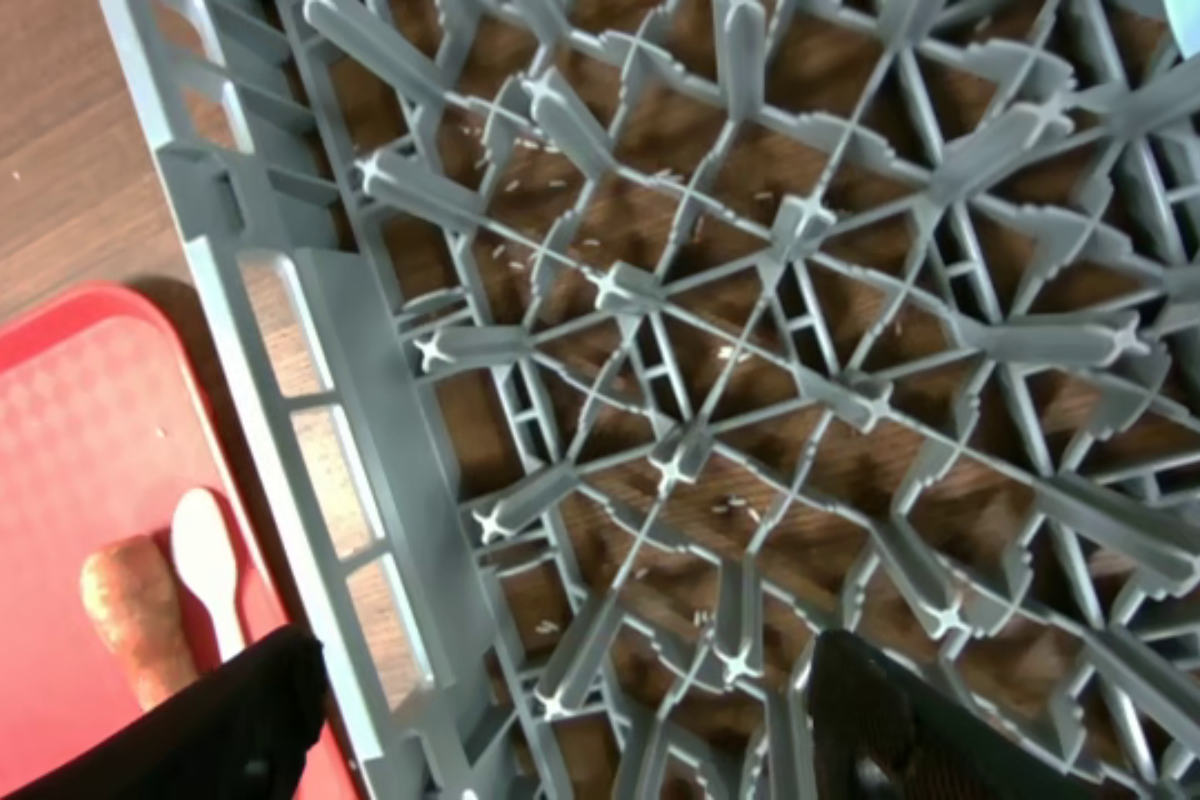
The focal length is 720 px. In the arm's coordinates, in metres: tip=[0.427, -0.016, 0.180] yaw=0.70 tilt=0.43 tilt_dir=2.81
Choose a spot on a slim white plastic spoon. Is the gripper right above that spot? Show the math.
Slim white plastic spoon: at (205, 563)
Going straight down, the gripper lands at: (661, 484)
Gap right in the image ≈ -0.214 m
Gap up in the image ≈ -0.057 m
Image right, in the arm's axes = (cos(yaw), sin(yaw)) = (cos(0.70), sin(0.70)) = (0.765, 0.644)
Image up, in the arm's axes = (-sin(yaw), cos(yaw)) = (-0.644, 0.765)
Move = gap right × image right + gap up × image up = -0.214 × (0.765, 0.644) + (-0.057) × (-0.644, 0.765) = (-0.127, -0.181) m
New position = tip + move = (0.427, -0.016) + (-0.127, -0.181) = (0.300, -0.197) m
Length of the move = √((-0.127)² + (-0.181)²) = 0.221 m
Lined up (within 0.02 m)? 0.221 ≥ 0.02, so no
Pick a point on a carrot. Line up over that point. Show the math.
Carrot: at (127, 576)
Going straight down, the gripper lands at: (661, 484)
Gap right in the image ≈ -0.238 m
Gap up in the image ≈ -0.059 m
Image right, in the arm's axes = (cos(yaw), sin(yaw)) = (cos(0.70), sin(0.70)) = (0.765, 0.644)
Image up, in the arm's axes = (-sin(yaw), cos(yaw)) = (-0.644, 0.765)
Move = gap right × image right + gap up × image up = -0.238 × (0.765, 0.644) + (-0.059) × (-0.644, 0.765) = (-0.144, -0.198) m
New position = tip + move = (0.427, -0.016) + (-0.144, -0.198) = (0.283, -0.214) m
Length of the move = √((-0.144)² + (-0.198)²) = 0.245 m
Already lined up (within 0.02 m)? 0.245 ≥ 0.02, so no
